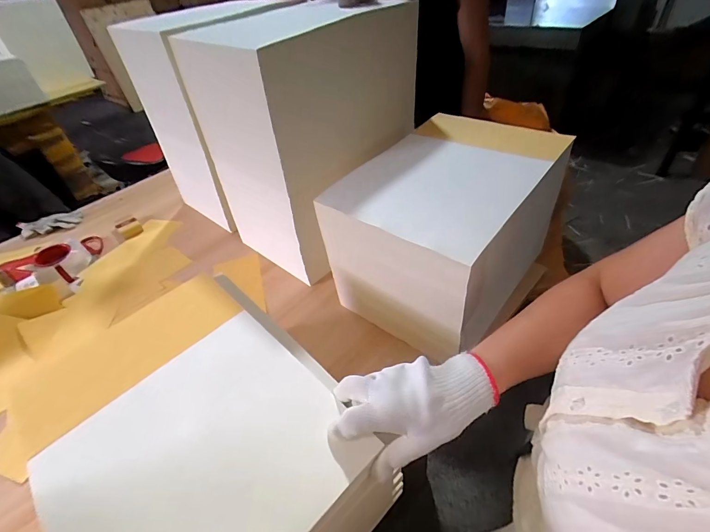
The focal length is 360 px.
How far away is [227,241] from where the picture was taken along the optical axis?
95.2cm

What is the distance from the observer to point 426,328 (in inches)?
22.81

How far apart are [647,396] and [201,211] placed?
108.2 cm

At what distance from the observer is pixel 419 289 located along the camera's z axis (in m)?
0.53

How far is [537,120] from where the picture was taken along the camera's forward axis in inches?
50.69

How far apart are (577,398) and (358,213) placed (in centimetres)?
35.2

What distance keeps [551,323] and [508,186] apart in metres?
0.25

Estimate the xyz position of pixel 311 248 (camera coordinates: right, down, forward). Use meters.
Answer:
(-0.091, -0.037, 0.744)

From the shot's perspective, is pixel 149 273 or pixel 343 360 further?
pixel 149 273

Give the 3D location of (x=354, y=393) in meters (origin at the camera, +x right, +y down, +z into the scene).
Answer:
(-0.001, 0.125, 0.349)

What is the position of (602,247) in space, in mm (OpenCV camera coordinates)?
(1304, -98, 1876)

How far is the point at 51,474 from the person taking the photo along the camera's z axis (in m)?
0.35

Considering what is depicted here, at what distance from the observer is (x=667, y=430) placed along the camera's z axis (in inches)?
7.99

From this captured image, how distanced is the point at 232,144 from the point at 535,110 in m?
1.07

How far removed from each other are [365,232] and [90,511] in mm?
425

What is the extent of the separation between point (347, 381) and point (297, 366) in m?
0.07

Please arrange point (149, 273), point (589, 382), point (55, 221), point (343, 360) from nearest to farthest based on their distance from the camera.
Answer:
1. point (589, 382)
2. point (343, 360)
3. point (149, 273)
4. point (55, 221)

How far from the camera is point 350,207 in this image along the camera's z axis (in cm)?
53.5

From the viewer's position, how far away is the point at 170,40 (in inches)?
24.81

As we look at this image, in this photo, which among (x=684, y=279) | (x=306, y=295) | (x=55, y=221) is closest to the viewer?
(x=684, y=279)

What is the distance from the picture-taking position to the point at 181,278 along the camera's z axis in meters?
0.87

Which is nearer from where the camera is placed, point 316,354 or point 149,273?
point 316,354

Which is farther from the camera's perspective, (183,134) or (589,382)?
(183,134)
